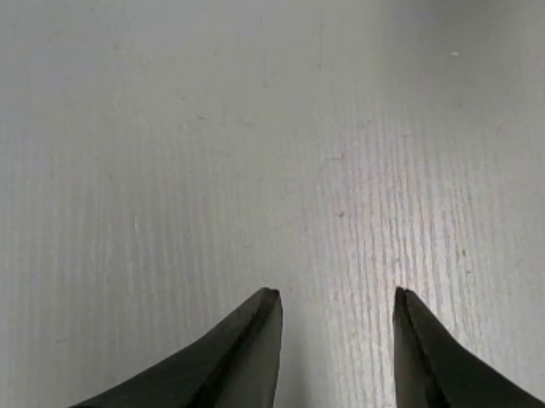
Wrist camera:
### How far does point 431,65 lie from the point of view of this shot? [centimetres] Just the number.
27.2

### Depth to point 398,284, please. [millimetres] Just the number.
251

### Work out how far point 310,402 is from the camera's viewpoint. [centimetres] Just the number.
24.2

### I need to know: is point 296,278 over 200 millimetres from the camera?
yes

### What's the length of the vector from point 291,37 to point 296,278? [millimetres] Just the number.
106

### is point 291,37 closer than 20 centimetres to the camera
no

